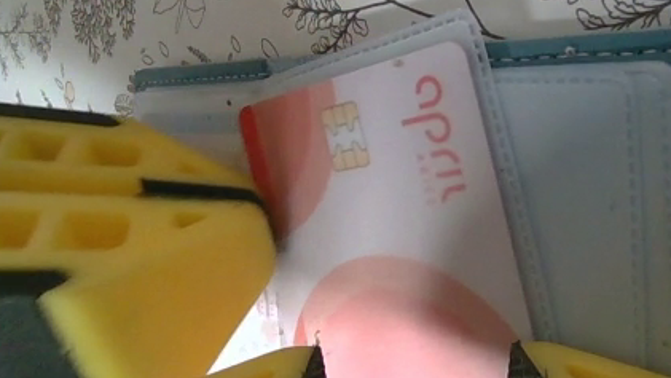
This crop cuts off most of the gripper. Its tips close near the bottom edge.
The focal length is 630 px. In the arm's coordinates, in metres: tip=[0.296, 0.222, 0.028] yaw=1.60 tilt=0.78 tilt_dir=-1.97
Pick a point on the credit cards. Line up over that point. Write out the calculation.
Credit cards: pixel (394, 184)
Spot straight below the gripper: (459, 350)
Error right in the image ≈ -0.011 m
Error up in the image ≈ 0.026 m
Image right, in the arm's axes = (cos(yaw), sin(yaw)) = (cos(1.60), sin(1.60)) = (-0.029, 1.000)
Image up, in the arm's axes = (-sin(yaw), cos(yaw)) = (-1.000, -0.029)
Move = error right · image right + error up · image up = -0.011 · (-0.029, 1.000) + 0.026 · (-1.000, -0.029) = (-0.026, -0.012) m
Target = tip + move = (0.296, 0.222) + (-0.026, -0.012) = (0.270, 0.210) m
Length of the move = √((-0.026)² + (-0.012)²) = 0.029 m
Lined up before moving (within 0.02 m)? 0.029 ≥ 0.02, so no
